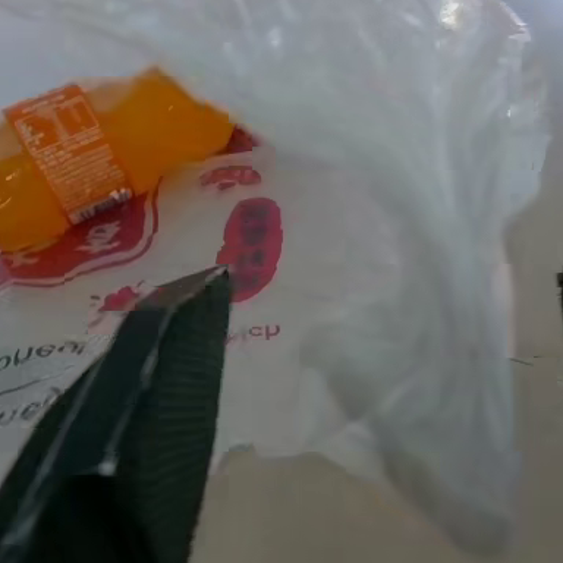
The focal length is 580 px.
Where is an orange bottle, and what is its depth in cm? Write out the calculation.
Location: (44, 163)
Endpoints: (59, 89), (117, 202)
Size in the image = sqrt((117 - 59)**2 + (202 - 89)**2) = 127 px
True size ~ 5.6 cm
Distance = focal length * true size / size in the image = 580 * 5.6 / 127 = 25.6 cm
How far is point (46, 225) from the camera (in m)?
0.261
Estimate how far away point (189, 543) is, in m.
0.072
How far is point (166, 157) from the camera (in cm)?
27.7
